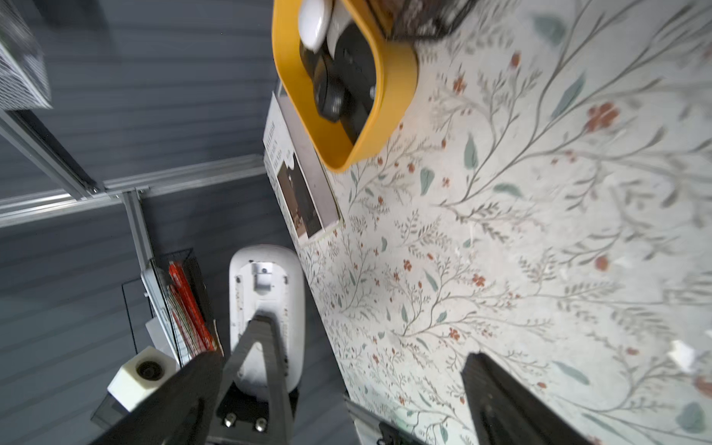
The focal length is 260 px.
> What's the spatial distance between the spot at pixel (203, 134) and the spot at pixel (60, 217)? Answer in m. No need to be exact. Return JSON.
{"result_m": 0.40}
> Would the spot at pixel (321, 386) be farther from the viewpoint than the spot at pixel (301, 342)? Return JSON.
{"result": true}
> What is the distance between the camera and the spot at pixel (60, 217)? Answer in m. No need to be exact. Return JSON.
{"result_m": 0.60}
> Which of the spot at pixel (203, 134) or the spot at pixel (616, 198) is the shorter distance from the camera? Return JSON.
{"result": "spot at pixel (616, 198)"}
> Is the spot at pixel (453, 350) in excess of 0.25 m from the lens? Return JSON.
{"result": true}
> The spot at pixel (108, 176) — depth? Answer in m. No need to be exact. Return JSON.
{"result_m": 0.62}
